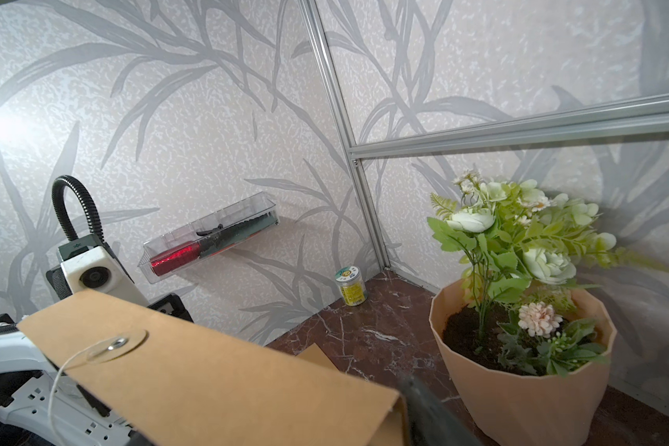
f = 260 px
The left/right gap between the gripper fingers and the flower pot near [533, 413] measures 0.281 metres to the right.
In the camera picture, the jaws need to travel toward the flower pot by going down.
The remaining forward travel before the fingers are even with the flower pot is 0.135 metres.
